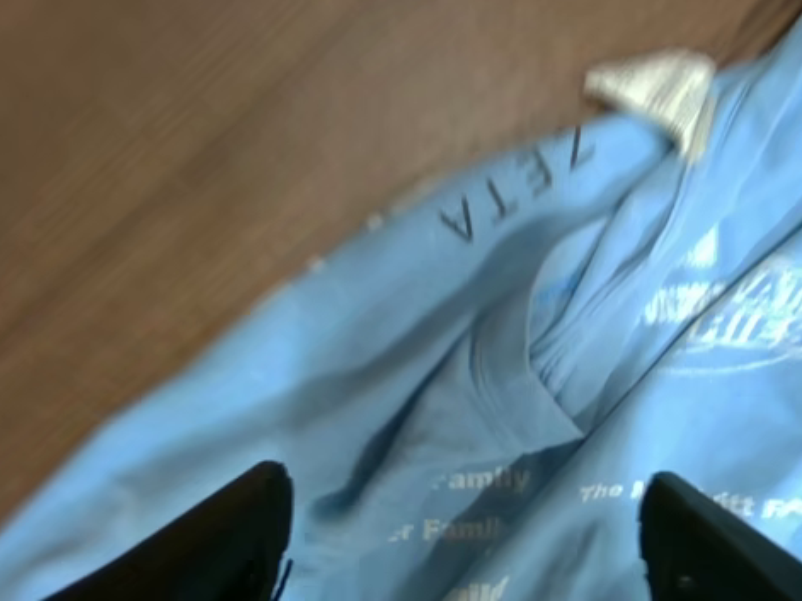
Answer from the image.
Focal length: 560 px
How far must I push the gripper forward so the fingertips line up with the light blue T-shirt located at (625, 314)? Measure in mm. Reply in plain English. Counting only the direction the gripper points, the light blue T-shirt located at (625, 314) is ahead of the jaw tips by 123 millimetres.
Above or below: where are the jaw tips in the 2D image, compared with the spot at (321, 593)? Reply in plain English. In the 2D image, the jaw tips are above the spot at (321, 593).
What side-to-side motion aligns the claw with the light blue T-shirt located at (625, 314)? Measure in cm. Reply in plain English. The lateral move that lines the hand up with the light blue T-shirt located at (625, 314) is 6.2 centimetres to the right.
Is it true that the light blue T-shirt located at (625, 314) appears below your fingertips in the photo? No.
